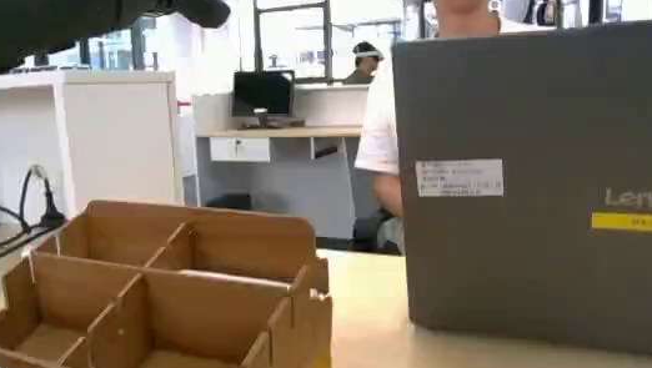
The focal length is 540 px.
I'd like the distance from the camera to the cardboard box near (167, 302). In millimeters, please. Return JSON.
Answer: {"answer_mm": 320}
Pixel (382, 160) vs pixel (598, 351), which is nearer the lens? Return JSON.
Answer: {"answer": "pixel (598, 351)"}
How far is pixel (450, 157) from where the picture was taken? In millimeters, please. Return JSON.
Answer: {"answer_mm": 410}
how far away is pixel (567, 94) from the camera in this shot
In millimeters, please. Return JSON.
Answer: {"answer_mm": 367}
